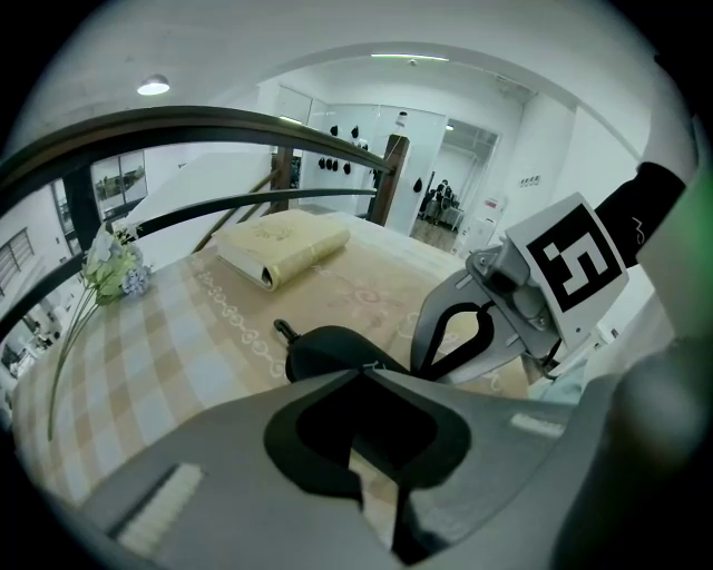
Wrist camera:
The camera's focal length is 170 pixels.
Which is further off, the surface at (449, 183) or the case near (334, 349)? The surface at (449, 183)
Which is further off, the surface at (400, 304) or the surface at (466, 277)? The surface at (400, 304)
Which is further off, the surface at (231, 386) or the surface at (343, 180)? The surface at (343, 180)
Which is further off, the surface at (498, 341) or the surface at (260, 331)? The surface at (260, 331)
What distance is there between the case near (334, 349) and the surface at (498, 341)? 0.132 m
